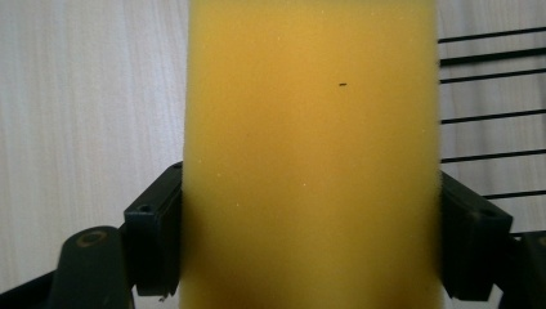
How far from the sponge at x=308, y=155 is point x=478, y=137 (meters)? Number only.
0.143

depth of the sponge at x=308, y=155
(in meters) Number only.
0.062

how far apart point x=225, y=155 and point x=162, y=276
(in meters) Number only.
0.031

